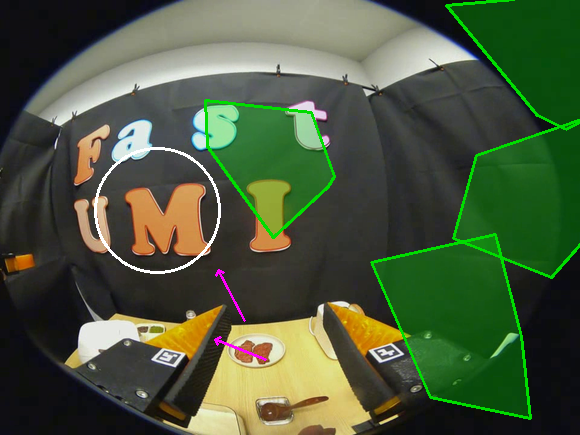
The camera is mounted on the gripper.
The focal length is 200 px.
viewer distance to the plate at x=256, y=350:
507 mm
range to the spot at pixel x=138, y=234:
603 mm
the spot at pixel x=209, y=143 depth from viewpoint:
648 mm
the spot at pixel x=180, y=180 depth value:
635 mm
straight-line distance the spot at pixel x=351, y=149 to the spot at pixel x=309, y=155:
212 mm
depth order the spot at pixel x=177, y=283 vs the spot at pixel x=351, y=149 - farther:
The spot at pixel x=351, y=149
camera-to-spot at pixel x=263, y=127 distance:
688 mm
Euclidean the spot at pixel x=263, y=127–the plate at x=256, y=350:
941 mm
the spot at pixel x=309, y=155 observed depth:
736 mm
